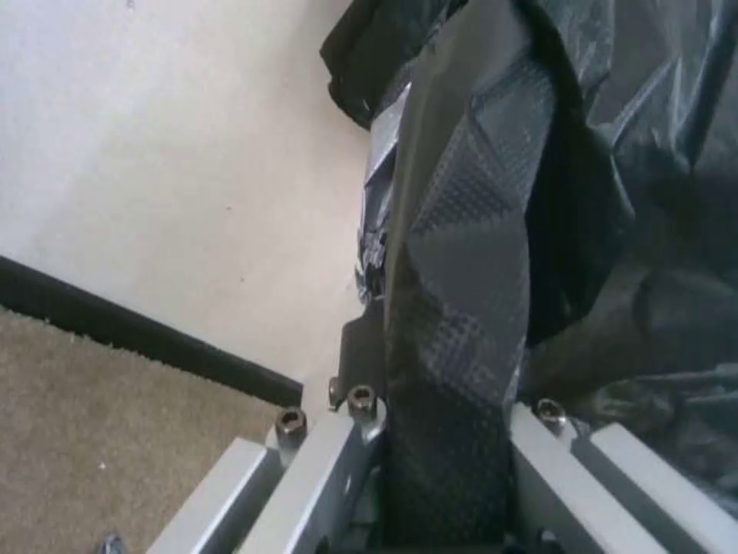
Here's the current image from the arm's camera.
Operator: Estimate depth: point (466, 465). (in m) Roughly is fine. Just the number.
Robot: 0.09
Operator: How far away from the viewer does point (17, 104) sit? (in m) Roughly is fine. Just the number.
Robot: 0.32
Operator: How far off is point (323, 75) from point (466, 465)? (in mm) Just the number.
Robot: 318
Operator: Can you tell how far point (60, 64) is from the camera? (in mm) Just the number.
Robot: 308
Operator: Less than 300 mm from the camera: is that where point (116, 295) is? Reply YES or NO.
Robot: NO
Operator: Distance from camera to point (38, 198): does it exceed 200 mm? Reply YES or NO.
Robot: YES
